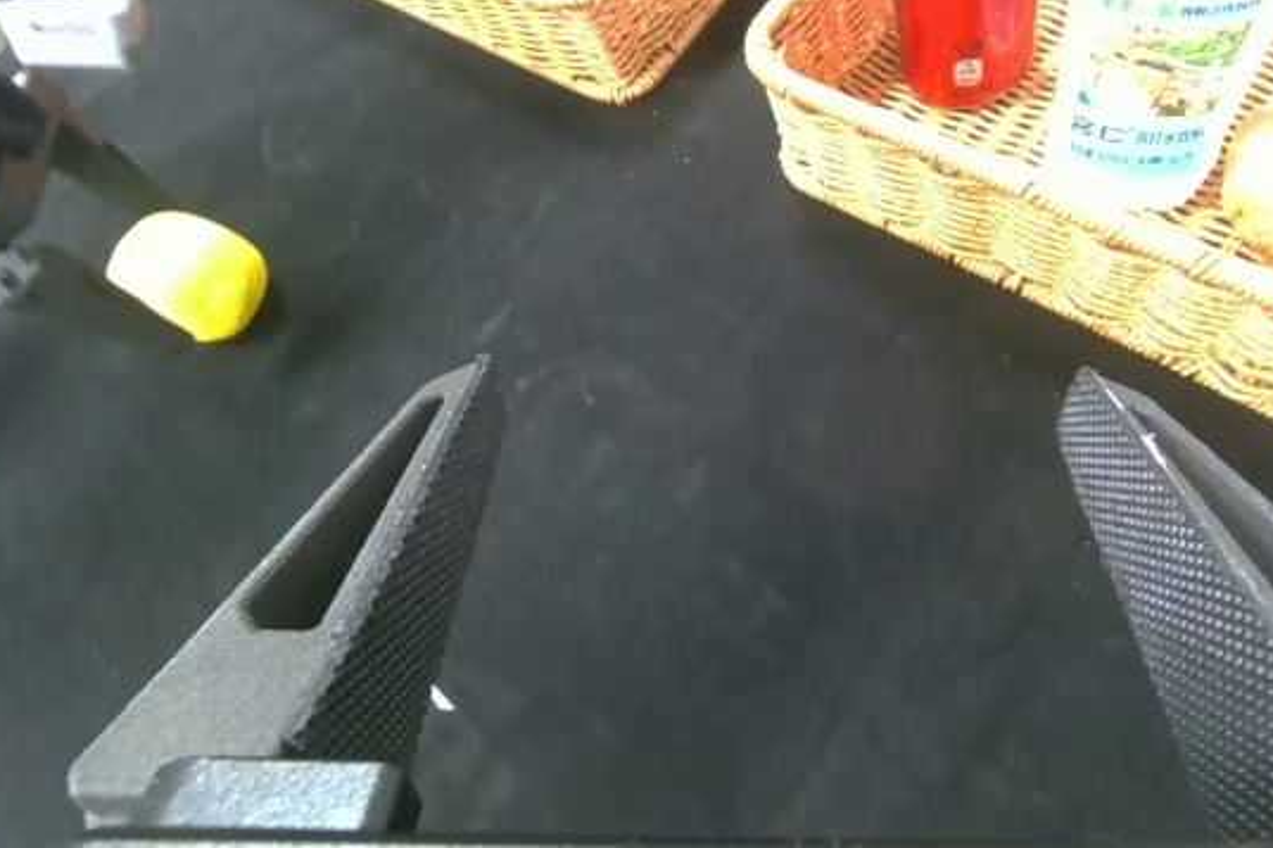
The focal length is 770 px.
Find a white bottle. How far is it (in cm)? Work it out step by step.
Location: (1164, 51)
Edge pixels: (1059, 76), (1239, 106)
Size in the image = sqrt((1239 - 1059)^2 + (106 - 76)^2) = 182 px
Real size: about 5.6 cm
Depth = focal length * real size / size in the image = 770 * 5.6 / 182 = 23.7 cm
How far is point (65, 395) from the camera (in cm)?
44.2
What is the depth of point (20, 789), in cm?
35.0
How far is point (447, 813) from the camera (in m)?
0.290
